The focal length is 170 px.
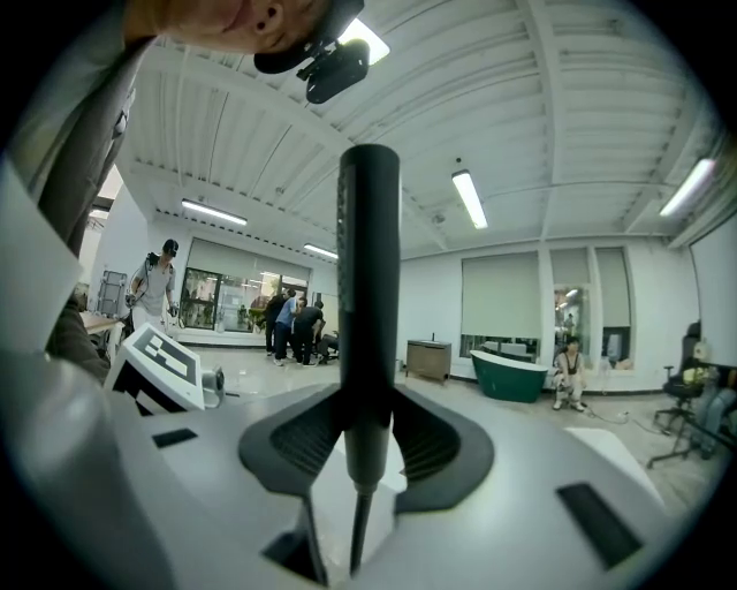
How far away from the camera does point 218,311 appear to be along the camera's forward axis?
136.12 inches

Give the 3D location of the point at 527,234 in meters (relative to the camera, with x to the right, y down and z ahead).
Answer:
(2.813, -1.115, 2.375)

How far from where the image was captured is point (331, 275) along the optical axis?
5.43 m

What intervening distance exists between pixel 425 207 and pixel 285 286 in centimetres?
409.6

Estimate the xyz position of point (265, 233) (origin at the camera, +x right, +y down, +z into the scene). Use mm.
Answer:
(-2470, -1502, 3613)

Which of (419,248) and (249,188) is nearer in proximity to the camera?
(249,188)

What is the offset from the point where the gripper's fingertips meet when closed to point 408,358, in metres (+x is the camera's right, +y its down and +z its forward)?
(0.749, 1.158, 3.144)

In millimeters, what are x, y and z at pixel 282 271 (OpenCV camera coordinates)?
(-2482, -727, 4609)

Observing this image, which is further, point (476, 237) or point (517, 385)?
point (476, 237)

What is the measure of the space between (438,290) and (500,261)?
142.2 cm

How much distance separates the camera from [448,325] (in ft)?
11.26

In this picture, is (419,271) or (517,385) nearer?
(517,385)

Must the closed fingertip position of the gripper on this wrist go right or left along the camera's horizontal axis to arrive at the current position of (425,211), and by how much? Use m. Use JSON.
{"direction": "right", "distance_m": 0.887}

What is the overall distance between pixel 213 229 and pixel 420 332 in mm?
5453

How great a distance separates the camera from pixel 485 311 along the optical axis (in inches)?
118.48

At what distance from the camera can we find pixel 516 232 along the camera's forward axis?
2.51m

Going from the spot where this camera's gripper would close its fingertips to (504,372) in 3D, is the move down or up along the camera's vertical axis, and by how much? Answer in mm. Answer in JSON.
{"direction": "down", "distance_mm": 1033}

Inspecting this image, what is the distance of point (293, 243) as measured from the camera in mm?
4180

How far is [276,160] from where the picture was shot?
162.1 cm

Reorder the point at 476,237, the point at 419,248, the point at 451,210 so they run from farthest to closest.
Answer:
the point at 419,248
the point at 476,237
the point at 451,210

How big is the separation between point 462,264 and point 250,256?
513.5 cm

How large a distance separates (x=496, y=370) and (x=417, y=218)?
8.314 feet

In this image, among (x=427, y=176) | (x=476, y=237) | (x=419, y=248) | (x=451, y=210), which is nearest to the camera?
(x=427, y=176)

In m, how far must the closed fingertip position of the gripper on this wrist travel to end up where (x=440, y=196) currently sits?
2.69

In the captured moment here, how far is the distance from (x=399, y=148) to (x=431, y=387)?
134.24 inches

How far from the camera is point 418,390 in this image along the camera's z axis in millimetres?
2605

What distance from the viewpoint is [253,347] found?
3899mm
